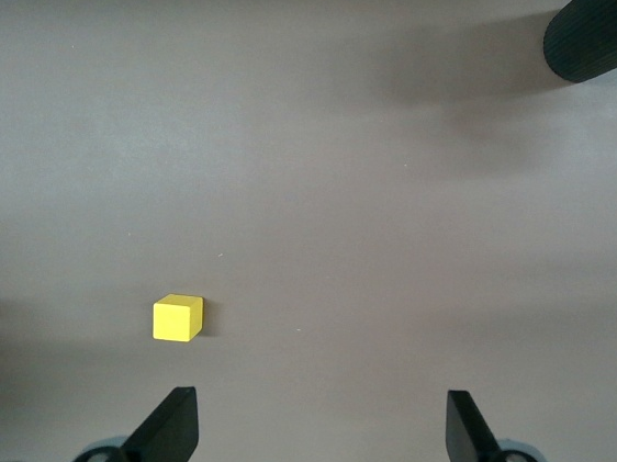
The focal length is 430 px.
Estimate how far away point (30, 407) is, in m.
0.636
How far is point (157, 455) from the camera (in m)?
0.119
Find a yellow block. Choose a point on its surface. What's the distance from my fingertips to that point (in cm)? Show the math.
Where the fingertips would meet: pixel (326, 401), depth ≈ 16.4 cm
Yellow block: pixel (177, 317), depth ≈ 55.1 cm
Forward = object depth - fingertip depth = 55.1 - 16.4 = 38.7 cm
Right of the fingertips ≈ -21.9 cm
Down from the fingertips ≈ 3.3 cm
Distance = sqrt(forward^2 + right^2 + down^2) = sqrt(38.7^2 + (-21.9)^2 + 3.3^2) = 44.6 cm
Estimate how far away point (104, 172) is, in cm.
58.0
